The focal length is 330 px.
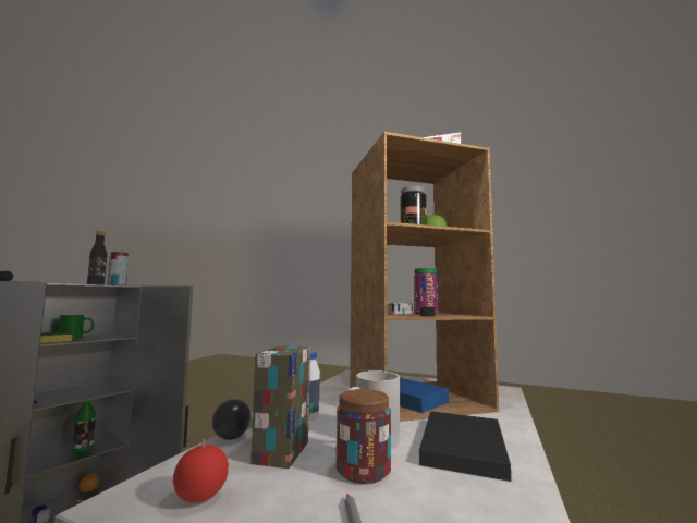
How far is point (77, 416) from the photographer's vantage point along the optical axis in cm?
133.2

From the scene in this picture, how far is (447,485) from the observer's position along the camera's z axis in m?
0.447

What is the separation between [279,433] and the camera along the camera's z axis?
0.493 meters

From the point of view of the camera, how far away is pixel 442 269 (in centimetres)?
97.8

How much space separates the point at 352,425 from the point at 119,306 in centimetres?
156.8

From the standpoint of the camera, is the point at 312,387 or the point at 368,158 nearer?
the point at 312,387

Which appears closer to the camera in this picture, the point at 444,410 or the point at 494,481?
the point at 494,481

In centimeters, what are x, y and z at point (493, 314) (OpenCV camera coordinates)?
(33.7, 12.2, 76.2)

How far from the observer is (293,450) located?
1.649 feet

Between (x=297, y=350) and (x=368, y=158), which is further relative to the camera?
(x=368, y=158)

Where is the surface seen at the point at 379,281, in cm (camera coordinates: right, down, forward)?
(6.8, 4.4, 72.4)

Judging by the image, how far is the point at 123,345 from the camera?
4.936 feet

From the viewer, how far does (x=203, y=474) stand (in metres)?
0.391

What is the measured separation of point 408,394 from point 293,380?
0.338 meters

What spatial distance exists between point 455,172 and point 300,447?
782mm

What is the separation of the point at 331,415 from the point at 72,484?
4.958 ft

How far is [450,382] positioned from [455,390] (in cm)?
3.2

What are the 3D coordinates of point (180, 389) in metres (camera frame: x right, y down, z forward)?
(-0.661, 0.503, 1.292)

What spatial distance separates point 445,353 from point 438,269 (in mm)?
246

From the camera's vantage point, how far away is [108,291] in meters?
1.575

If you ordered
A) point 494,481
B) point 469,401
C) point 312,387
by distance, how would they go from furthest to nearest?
point 469,401, point 312,387, point 494,481

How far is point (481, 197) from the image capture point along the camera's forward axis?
32.22 inches

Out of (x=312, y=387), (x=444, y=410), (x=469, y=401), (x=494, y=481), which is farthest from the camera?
(x=469, y=401)
